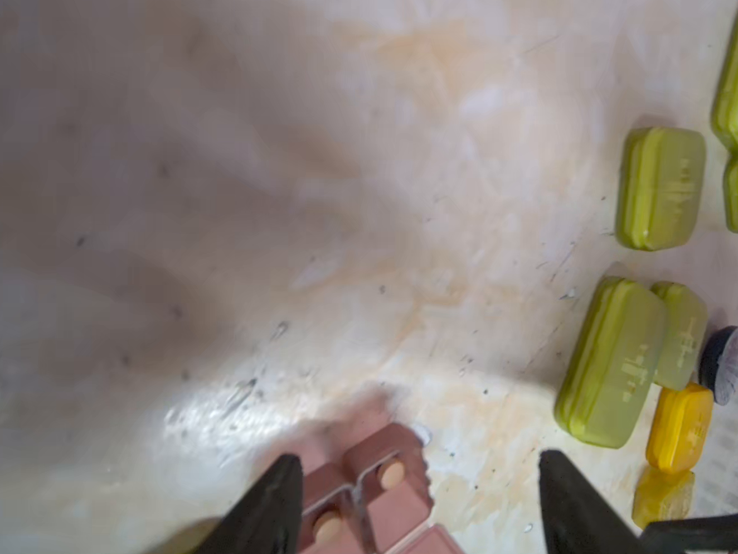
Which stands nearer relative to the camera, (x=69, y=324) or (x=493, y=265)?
(x=69, y=324)

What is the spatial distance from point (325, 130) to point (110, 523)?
0.128 m

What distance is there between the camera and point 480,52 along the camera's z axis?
0.487ft

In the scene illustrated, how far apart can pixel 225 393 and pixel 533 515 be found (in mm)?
211

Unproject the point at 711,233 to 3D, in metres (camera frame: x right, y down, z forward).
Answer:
(0.301, -0.035, 0.290)

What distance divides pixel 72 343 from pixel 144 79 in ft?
0.220

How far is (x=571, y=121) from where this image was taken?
0.182 meters

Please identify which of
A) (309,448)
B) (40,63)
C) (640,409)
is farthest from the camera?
(640,409)

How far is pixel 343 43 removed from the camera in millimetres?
124

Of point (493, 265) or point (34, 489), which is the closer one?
point (34, 489)

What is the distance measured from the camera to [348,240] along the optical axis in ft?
0.457

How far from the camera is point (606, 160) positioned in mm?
201

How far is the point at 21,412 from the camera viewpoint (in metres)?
0.109

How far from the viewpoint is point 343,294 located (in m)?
0.142

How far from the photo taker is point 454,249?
0.532 ft

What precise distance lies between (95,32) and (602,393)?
0.259m

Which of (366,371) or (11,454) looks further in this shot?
(366,371)

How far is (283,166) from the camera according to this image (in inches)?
4.88

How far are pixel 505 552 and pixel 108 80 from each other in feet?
0.917

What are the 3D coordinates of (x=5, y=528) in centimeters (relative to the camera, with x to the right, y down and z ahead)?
(-9.2, 6.0, 11.3)

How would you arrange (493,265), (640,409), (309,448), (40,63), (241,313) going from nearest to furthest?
(40,63) < (241,313) < (309,448) < (493,265) < (640,409)

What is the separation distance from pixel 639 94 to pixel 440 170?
158 millimetres

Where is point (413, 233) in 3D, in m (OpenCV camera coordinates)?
(0.019, -0.017, 0.151)
